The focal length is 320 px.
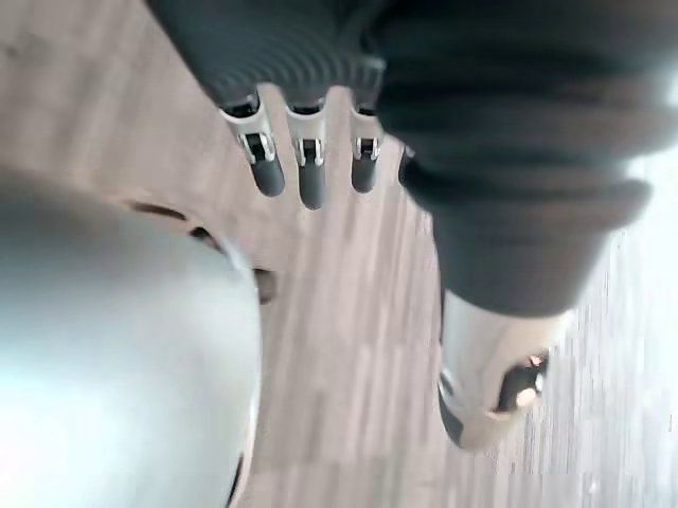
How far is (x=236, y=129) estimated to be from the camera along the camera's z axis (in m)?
0.152

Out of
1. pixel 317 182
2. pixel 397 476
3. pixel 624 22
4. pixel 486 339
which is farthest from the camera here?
pixel 397 476

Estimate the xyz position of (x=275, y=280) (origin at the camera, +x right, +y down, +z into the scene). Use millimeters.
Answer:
(-148, 39, 665)

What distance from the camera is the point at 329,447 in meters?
0.712

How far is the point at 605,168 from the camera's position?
4.8 cm

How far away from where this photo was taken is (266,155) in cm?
17.7

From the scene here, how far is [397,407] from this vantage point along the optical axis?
0.826m

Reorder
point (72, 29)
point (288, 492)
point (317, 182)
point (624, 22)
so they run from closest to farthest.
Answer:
1. point (624, 22)
2. point (317, 182)
3. point (72, 29)
4. point (288, 492)

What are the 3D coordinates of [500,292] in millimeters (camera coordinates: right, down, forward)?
(31, 6, 64)

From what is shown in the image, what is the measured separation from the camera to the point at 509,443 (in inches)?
41.69

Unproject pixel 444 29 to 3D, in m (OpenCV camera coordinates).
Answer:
(0.015, -0.036, 0.049)

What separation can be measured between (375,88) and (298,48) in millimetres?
16

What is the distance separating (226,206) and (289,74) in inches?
23.11

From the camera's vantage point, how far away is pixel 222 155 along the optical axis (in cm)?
61.2

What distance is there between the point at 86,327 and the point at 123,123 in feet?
1.724

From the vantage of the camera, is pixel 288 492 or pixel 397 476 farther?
pixel 397 476

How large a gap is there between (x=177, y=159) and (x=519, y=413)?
63.1 cm

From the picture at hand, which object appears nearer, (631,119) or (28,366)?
(631,119)

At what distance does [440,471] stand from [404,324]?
17.14 inches

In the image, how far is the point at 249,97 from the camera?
121 millimetres

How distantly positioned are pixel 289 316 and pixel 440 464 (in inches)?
24.87

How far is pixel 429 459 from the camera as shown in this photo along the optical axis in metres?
0.875

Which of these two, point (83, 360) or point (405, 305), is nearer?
point (83, 360)
